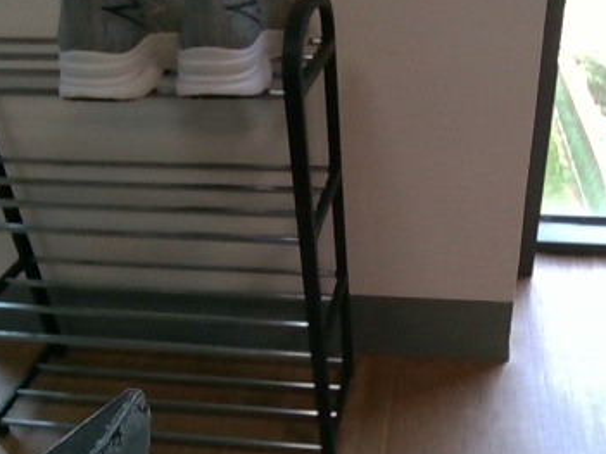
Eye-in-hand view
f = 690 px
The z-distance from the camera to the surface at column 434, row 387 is 102.8 cm.
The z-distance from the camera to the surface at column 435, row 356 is 106.2 cm.
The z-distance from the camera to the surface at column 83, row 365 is 109.4 cm.
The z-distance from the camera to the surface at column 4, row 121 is 94.3 cm.
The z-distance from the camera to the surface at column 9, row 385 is 108.3 cm.
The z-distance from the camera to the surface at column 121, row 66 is 68.9 cm.
